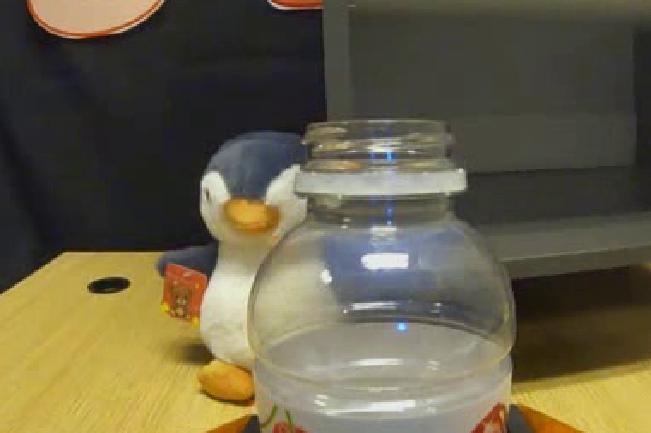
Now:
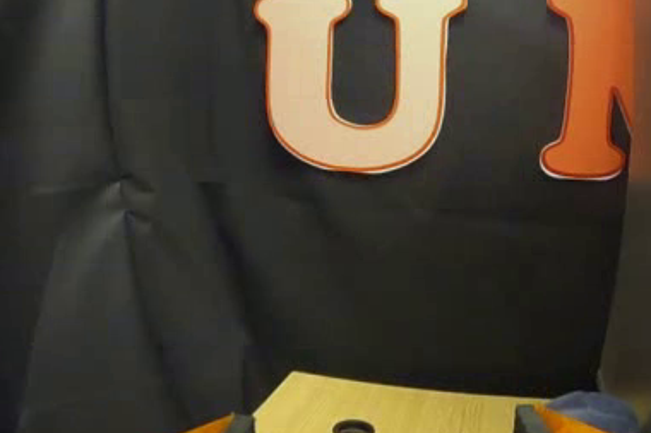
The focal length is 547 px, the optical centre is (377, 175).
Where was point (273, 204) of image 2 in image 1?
[36, 86]
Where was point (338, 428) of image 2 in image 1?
[93, 285]
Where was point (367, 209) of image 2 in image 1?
[121, 77]
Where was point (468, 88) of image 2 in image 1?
out of view
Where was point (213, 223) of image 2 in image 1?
out of view
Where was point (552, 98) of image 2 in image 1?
out of view
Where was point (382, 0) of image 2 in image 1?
out of view
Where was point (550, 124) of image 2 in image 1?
out of view
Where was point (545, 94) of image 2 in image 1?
out of view
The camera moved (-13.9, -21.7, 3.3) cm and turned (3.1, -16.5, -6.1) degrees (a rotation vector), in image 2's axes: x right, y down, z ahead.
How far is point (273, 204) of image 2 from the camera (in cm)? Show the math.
Same point in image 1: (36, 86)
Lens distortion: too large to triangulate
Estimated depth ≈ 85.6 cm
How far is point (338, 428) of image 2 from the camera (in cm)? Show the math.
Same point in image 1: (93, 285)
Lens distortion: too large to triangulate
Estimated depth ≈ 66.7 cm
